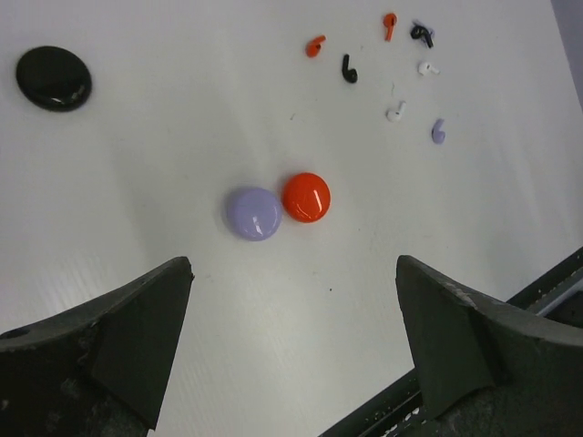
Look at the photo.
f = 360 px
width of the red disc seen at 306,191 in scene (centimeters) ... 5
depth of the black earbud seen at 349,73 (centimeters) ... 38
